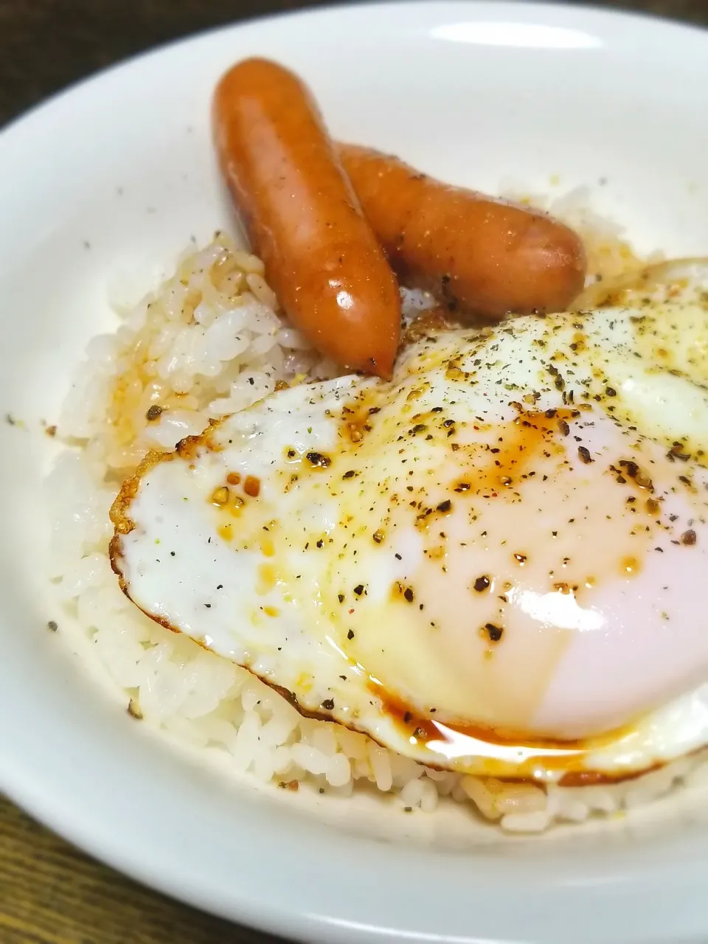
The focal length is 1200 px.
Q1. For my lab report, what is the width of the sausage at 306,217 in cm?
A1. 2.4

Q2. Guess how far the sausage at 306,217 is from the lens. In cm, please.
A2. 25.2

